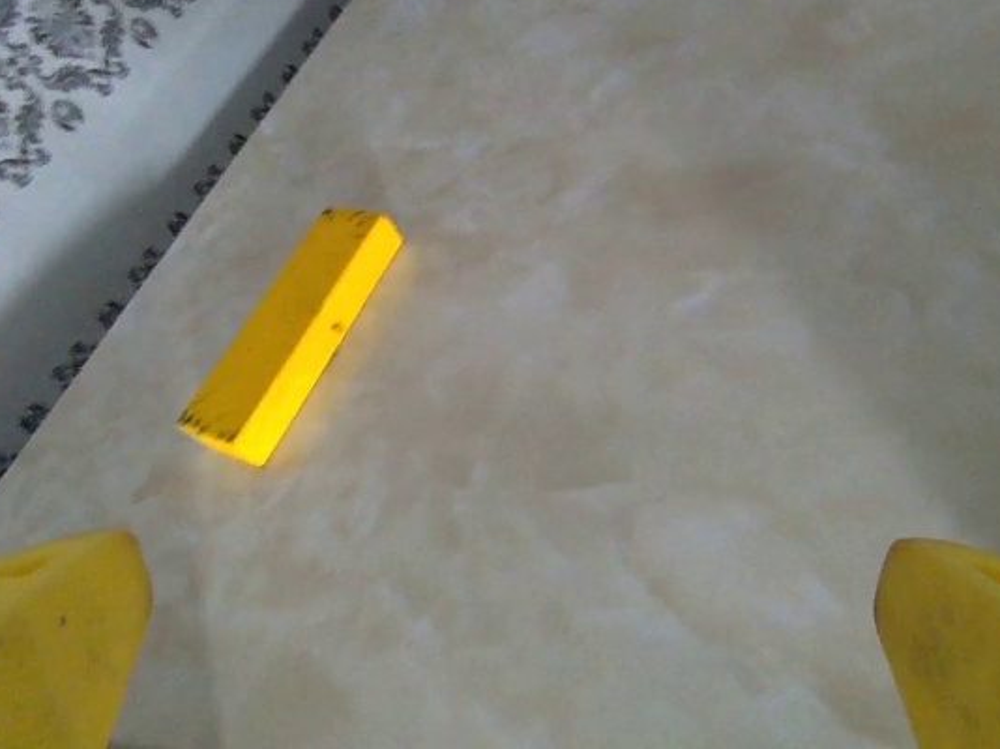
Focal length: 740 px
Input: what length is the yellow block
a. 9.1 cm
b. 4.3 cm
c. 18.9 cm
Output: a. 9.1 cm
